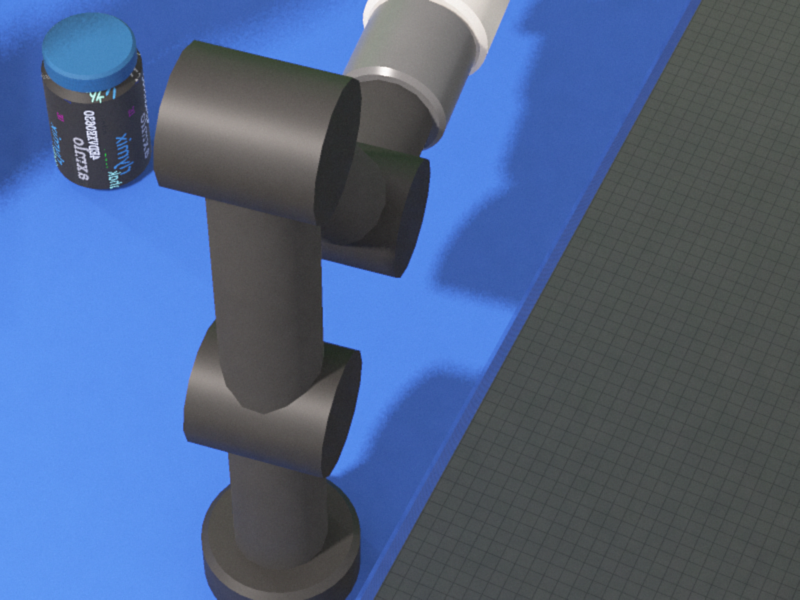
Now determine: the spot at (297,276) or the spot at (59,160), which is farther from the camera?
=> spot at (59,160)
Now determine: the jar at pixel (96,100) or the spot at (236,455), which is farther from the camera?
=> jar at pixel (96,100)
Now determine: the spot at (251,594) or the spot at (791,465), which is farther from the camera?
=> spot at (791,465)
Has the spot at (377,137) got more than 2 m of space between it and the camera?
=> nope
